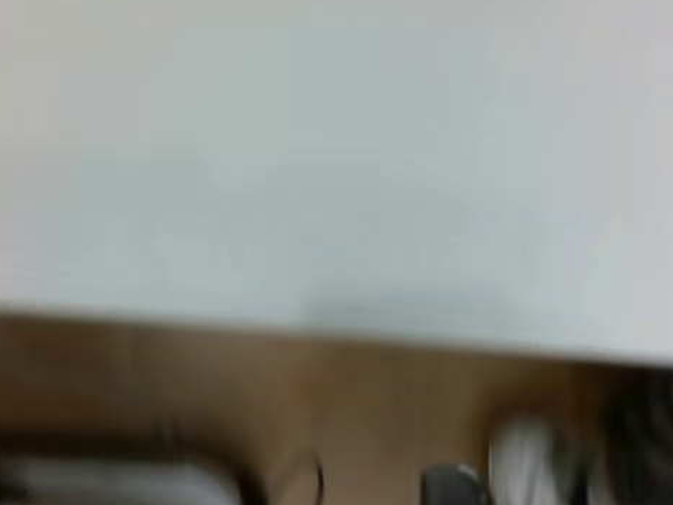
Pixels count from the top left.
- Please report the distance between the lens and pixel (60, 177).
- Roughly 38.2 cm.
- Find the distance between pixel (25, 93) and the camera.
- Roughly 38.0 cm.
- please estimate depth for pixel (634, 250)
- Roughly 40.6 cm.
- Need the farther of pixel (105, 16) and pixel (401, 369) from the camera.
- Pixel (401, 369).
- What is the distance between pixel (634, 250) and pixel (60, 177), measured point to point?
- Roughly 25.9 cm.
